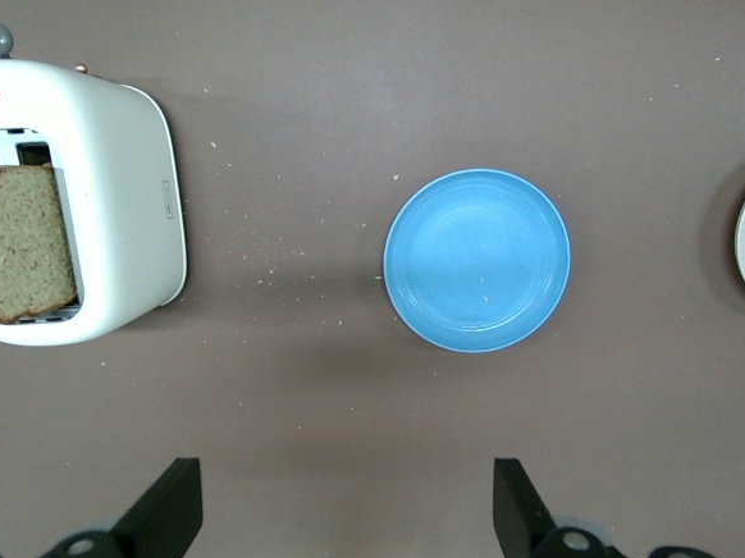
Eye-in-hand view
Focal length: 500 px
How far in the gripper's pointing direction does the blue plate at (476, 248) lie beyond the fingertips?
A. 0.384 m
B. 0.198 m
A.
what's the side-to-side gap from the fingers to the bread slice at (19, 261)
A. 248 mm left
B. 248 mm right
A.
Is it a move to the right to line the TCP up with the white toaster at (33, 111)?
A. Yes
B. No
B.
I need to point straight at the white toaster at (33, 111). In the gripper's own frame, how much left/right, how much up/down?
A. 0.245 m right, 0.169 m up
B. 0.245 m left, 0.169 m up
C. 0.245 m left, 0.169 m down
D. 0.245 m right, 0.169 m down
B.
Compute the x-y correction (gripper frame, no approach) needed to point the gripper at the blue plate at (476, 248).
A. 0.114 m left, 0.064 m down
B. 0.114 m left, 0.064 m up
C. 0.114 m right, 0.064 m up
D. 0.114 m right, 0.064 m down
C.
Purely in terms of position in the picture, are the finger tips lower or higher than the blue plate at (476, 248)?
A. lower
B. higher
A.
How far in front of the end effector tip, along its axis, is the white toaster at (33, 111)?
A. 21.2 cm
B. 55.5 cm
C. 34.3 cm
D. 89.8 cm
A.
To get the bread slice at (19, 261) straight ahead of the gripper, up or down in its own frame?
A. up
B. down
A.
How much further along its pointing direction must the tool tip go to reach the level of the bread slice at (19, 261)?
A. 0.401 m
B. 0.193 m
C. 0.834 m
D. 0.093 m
B.
